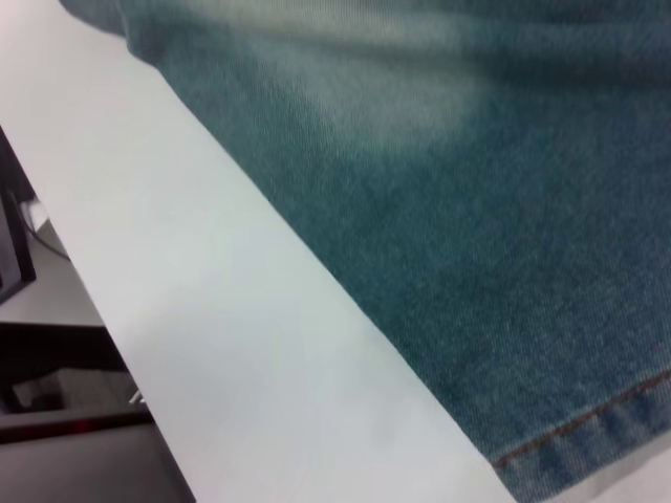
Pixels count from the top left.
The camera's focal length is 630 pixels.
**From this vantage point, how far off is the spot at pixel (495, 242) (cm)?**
About 21.9 cm from the camera.

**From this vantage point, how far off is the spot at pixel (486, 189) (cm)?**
About 22.3 cm from the camera.

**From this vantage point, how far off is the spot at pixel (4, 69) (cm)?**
About 36.5 cm from the camera.

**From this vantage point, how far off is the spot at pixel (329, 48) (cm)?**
About 25.5 cm from the camera.

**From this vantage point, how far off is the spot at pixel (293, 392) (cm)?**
About 25.0 cm from the camera.

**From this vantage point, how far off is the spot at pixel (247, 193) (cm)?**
About 27.3 cm from the camera.

